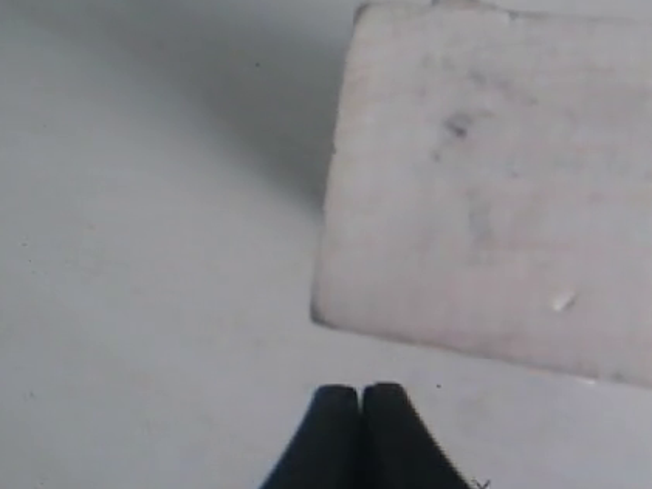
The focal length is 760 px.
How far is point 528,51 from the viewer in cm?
8.1

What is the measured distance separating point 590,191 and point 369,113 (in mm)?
26

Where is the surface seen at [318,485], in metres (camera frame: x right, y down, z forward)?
(-0.001, 0.027, 0.087)

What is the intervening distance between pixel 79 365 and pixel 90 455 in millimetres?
41

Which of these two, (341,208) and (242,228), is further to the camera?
(242,228)

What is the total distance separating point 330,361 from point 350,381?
12 mm

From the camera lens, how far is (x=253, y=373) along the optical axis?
0.335m

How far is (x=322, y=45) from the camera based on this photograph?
0.332 meters

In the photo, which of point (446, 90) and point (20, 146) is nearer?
point (446, 90)

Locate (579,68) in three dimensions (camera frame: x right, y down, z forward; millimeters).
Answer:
(27, -19, 80)

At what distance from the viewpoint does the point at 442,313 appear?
8.4 centimetres

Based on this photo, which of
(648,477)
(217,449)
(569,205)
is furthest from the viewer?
(217,449)

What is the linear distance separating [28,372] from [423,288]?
0.326 meters

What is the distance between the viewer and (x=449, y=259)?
82 mm

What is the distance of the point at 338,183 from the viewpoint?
8.7 centimetres

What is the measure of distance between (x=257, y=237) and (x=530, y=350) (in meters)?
0.261

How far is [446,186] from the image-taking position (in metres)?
0.082

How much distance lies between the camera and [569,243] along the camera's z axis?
3.10 inches

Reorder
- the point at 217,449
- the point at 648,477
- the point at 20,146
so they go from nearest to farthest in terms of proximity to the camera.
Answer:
1. the point at 648,477
2. the point at 217,449
3. the point at 20,146

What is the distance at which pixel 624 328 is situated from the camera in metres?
0.079

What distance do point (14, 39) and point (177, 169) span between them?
0.111 m

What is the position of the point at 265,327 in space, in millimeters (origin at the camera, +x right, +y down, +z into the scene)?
(-26, 36, 334)
